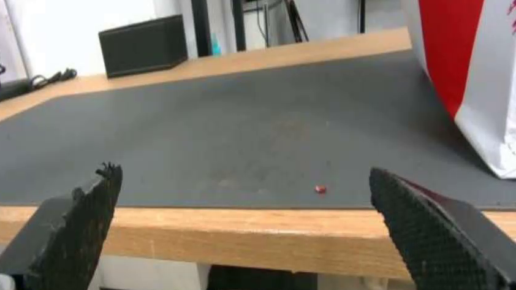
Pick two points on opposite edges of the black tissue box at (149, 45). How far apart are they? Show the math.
Real span ≈ 23.3 cm
Edge pixels: (103, 55), (185, 39)
Span in pixels = √((185 - 103)² + (55 - 39)²) = 84 px
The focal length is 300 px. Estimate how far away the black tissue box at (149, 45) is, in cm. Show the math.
Depth = focal length × real span / span in pixels = 300 × 23.3 / 84 = 83.2 cm
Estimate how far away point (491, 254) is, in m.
0.075
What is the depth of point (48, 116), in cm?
59.5
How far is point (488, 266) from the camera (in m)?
0.073
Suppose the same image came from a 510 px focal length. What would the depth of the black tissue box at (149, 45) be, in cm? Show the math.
Depth = focal length × real span / span in pixels = 510 × 23.3 / 84 = 141.5 cm
